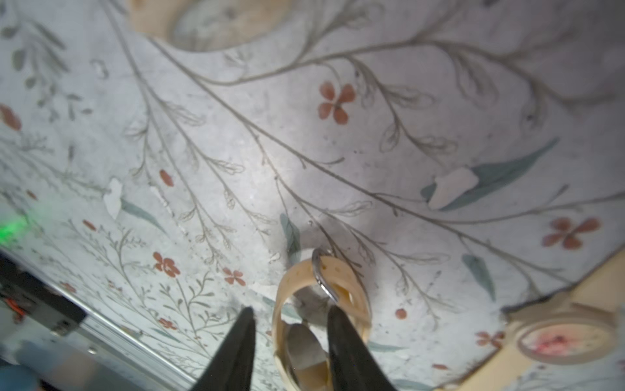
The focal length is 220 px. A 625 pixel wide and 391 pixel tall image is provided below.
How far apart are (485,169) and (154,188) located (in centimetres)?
13.5

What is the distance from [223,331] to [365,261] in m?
0.130

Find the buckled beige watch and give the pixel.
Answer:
(345,277)

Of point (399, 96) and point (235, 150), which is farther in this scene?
point (235, 150)

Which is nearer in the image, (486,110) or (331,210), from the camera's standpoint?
(486,110)

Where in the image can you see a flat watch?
(568,338)

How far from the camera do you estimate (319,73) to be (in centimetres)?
6.5

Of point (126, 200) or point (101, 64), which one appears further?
point (126, 200)

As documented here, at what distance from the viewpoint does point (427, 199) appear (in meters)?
0.078

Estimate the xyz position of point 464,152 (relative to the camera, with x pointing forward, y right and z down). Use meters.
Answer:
(0.068, 0.052, -0.012)

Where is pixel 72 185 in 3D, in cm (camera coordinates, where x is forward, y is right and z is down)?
(12.3, -12.6, -0.4)

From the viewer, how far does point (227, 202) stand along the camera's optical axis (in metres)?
0.100

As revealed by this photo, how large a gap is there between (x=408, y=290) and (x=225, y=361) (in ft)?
0.271

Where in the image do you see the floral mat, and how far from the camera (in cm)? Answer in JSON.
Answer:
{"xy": [338, 162], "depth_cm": 7.9}

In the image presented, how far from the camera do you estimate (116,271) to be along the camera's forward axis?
160 millimetres

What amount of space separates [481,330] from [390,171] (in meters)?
0.091

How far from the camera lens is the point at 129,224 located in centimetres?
12.7

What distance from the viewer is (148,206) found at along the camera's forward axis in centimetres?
11.5

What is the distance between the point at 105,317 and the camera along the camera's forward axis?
21.3 cm

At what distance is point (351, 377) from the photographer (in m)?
0.063
